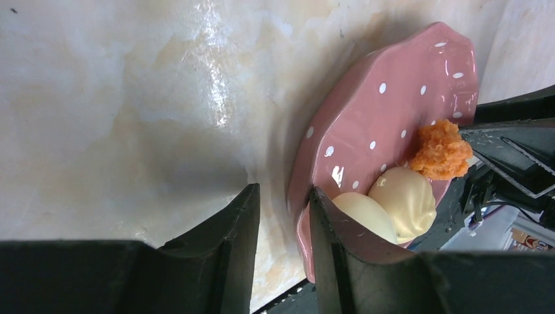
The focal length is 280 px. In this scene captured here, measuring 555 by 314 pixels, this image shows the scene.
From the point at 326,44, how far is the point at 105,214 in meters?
0.131

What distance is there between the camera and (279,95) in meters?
0.142

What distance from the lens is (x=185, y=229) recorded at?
0.457ft

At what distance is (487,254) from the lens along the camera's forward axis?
32 millimetres

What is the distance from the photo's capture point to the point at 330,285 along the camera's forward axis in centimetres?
7.7

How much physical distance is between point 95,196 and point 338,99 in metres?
0.122

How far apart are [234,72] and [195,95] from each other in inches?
0.79

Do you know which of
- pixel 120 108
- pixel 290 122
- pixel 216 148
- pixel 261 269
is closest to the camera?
pixel 120 108

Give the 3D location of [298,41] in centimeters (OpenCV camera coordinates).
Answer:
(0.8, -5.6, 13.7)

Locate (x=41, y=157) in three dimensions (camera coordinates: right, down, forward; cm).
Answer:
(-8.1, 0.0, 9.4)

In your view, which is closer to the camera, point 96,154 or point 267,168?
point 96,154

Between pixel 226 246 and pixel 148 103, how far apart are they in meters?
0.066

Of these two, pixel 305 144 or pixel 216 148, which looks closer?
pixel 216 148

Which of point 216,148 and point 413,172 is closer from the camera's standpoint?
point 216,148

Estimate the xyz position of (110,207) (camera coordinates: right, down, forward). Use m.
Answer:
(-0.070, 0.020, 0.113)

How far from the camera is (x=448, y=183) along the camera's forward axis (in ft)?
0.838

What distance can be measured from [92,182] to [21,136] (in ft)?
0.085

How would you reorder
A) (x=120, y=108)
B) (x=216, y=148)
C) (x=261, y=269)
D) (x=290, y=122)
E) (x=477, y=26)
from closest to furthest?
(x=120, y=108) < (x=216, y=148) < (x=290, y=122) < (x=261, y=269) < (x=477, y=26)

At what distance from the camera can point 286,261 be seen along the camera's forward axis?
0.200 m

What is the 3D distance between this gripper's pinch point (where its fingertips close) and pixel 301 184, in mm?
13

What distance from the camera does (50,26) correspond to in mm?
83

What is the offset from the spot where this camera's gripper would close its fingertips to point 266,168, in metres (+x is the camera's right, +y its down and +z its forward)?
(-0.009, -0.013, 0.007)

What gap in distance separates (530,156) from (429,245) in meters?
0.182

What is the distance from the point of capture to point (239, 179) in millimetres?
147

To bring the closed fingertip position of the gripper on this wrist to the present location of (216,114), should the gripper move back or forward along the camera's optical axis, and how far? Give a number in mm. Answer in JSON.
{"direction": "back", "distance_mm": 23}

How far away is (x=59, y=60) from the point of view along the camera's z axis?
0.087 meters

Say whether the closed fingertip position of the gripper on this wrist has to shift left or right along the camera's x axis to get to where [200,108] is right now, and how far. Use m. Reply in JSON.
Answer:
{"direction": "left", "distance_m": 0.035}
